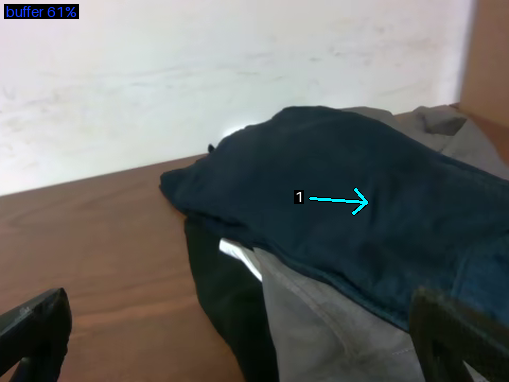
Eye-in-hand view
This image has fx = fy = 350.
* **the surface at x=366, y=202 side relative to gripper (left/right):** right
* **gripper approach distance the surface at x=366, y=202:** 21.3 centimeters
